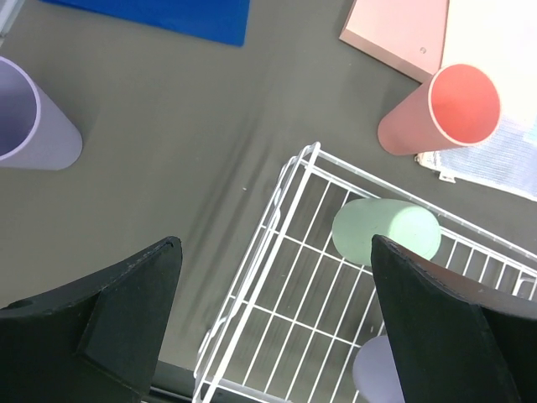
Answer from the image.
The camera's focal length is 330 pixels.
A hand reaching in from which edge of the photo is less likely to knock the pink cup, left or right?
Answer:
left
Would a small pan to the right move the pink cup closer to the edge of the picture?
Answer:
no
